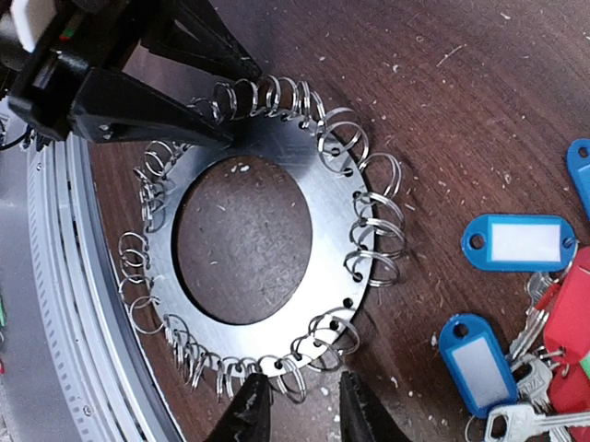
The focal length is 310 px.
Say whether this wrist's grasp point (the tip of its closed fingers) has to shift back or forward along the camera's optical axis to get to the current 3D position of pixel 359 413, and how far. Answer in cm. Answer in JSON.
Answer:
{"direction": "back", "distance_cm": 2.6}

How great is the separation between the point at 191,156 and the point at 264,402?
0.140 m

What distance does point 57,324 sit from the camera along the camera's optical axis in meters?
0.222

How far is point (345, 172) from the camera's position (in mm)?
134

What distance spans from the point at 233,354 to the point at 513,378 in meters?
0.127

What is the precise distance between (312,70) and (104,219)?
7.19 inches

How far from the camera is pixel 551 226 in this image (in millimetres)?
94

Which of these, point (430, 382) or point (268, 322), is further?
point (268, 322)

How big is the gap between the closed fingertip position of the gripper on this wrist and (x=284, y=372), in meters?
0.044

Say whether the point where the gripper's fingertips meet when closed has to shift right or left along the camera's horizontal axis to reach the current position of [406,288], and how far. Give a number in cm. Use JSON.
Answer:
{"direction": "right", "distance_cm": 4.1}

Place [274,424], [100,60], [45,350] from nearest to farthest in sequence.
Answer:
[100,60] < [274,424] < [45,350]

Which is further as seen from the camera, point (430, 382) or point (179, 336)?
point (179, 336)

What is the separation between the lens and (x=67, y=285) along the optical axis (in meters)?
0.223

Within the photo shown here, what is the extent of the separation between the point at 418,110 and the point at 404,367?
110mm

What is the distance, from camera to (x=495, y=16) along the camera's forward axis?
0.375 ft

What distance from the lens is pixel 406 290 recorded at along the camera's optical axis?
4.66 inches

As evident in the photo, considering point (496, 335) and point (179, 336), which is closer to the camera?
point (496, 335)

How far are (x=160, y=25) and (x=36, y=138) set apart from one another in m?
0.314

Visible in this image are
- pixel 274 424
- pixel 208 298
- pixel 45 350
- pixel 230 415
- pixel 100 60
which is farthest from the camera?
pixel 45 350

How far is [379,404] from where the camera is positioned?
0.070 metres

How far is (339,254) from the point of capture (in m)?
0.131

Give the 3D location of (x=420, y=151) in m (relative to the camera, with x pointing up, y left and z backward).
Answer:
(0.028, -0.052, -0.124)

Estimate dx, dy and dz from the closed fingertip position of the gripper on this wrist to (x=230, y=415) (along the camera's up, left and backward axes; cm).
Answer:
(0.6, 1.9, 2.6)

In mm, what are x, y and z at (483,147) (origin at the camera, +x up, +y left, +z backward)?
(29, -77, -113)

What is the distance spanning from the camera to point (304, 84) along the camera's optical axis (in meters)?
0.152

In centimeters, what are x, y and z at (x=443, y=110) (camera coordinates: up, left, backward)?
(4.8, -6.3, -12.2)

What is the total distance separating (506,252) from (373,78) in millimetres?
98
